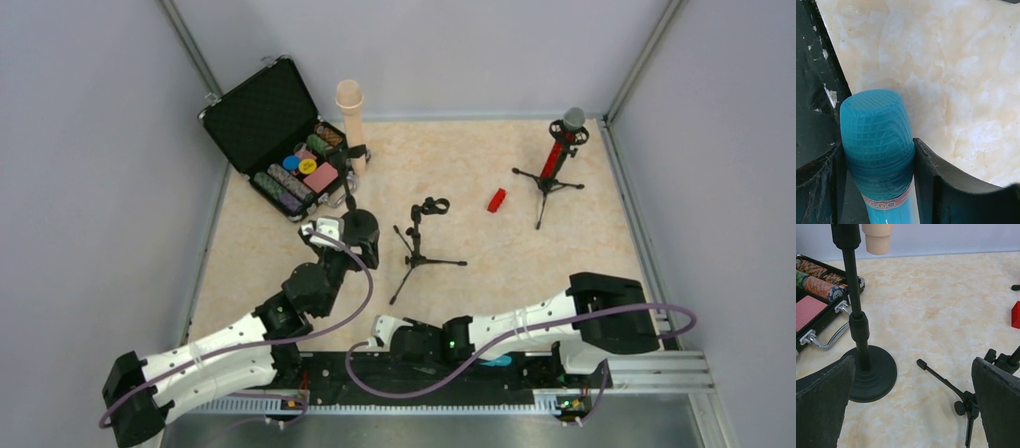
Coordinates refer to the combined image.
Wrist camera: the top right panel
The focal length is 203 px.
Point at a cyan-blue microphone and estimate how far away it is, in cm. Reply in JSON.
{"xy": [877, 126], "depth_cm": 10.6}
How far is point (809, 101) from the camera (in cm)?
13.2
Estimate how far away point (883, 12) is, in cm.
12.5
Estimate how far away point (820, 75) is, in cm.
12.8
